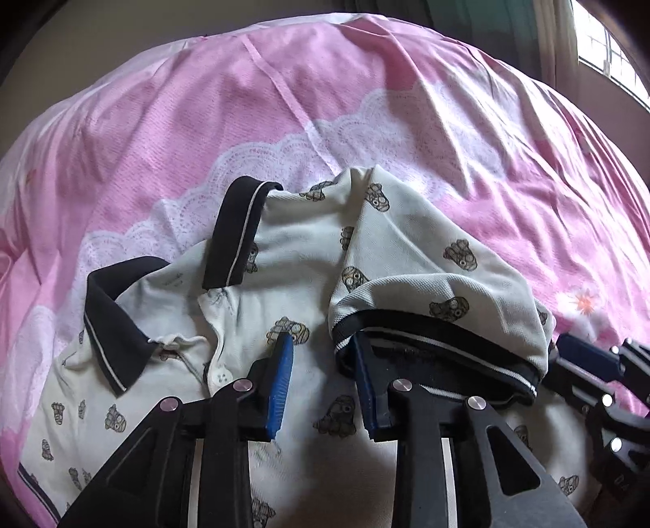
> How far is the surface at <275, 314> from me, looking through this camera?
It's roughly 13.5cm from the lens.
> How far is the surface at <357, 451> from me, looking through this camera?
It's roughly 8.4cm from the lens.
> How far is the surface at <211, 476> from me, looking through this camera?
It's roughly 4.1cm from the lens.
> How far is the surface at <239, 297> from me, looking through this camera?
It's roughly 14.4cm from the lens.
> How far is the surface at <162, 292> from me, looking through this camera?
It's roughly 14.2cm from the lens.
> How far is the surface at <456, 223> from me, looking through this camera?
It's roughly 16.2cm from the lens.
